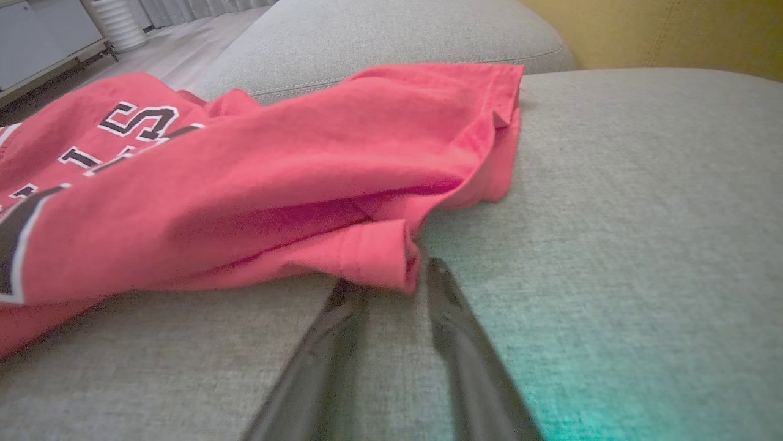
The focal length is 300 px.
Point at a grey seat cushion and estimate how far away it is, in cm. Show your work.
Pixel: (316, 40)
Edge pixels: (218, 58), (544, 21)
Size in the image = sqrt((544 - 218)^2 + (58 - 21)^2) = 328 px
True size: about 49.0 cm
Distance from the camera = focal length * true size / size in the image = 300 * 49.0 / 328 = 44.8 cm
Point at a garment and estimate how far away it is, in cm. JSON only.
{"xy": [175, 192], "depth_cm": 7.8}
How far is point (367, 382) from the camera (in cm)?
8.2
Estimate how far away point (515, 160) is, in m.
0.142
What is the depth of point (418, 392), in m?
0.080
